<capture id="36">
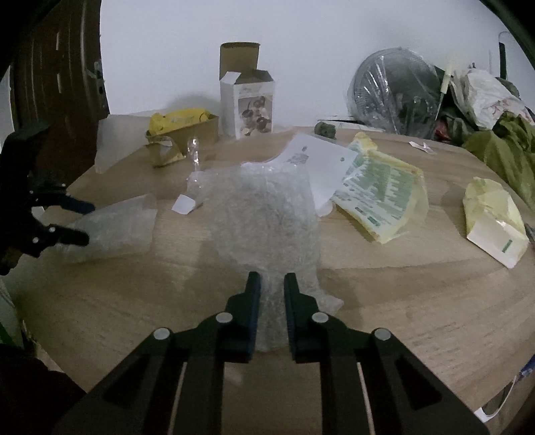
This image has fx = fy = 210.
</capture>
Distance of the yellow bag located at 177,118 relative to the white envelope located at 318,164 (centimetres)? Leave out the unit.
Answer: 33.2
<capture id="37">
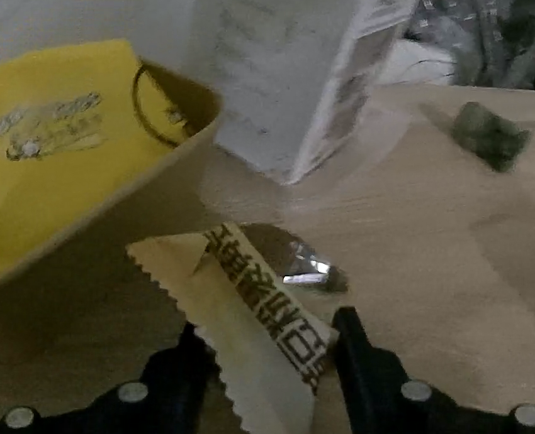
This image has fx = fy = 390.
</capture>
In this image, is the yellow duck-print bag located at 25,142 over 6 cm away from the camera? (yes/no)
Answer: yes
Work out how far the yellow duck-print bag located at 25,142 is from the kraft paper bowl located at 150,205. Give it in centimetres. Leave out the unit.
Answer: 5.5
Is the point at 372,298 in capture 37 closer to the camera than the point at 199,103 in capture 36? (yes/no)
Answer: yes
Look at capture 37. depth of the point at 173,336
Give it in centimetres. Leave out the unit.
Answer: 14.9
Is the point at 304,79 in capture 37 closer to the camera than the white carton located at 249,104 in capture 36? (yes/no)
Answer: yes
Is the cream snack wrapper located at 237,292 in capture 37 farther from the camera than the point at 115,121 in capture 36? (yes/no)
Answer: no
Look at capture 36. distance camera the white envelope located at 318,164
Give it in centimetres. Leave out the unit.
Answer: 21.4
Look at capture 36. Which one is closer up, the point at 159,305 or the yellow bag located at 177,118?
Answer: point at 159,305
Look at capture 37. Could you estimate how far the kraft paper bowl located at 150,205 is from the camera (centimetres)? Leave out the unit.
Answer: 14.3
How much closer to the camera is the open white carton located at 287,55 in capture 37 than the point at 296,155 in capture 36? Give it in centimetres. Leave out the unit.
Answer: 7.2
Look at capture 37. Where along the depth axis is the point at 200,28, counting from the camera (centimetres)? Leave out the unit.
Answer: 18.8
